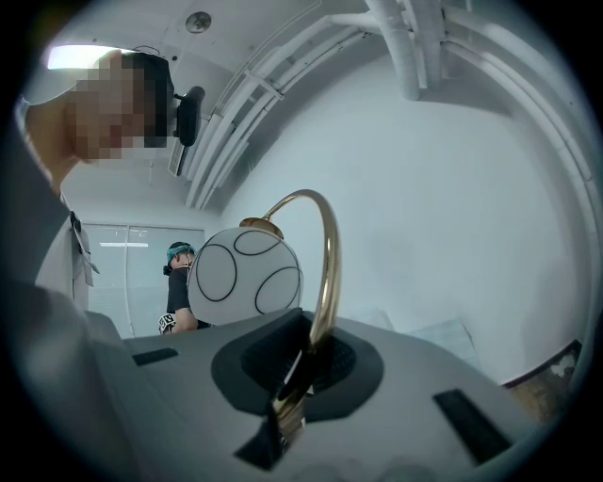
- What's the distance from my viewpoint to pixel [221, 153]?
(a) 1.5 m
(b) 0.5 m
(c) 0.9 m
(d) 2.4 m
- a
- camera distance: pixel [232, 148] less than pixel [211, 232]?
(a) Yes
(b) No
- a
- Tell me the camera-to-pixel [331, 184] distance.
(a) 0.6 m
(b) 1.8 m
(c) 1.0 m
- c
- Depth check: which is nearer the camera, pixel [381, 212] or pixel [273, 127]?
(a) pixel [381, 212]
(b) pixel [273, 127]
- a
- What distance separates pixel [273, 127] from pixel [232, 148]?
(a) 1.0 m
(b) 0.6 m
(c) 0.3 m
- b
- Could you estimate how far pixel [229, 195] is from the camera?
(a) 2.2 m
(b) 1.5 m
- a
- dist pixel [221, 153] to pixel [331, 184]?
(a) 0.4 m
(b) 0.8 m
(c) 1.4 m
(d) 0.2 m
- c
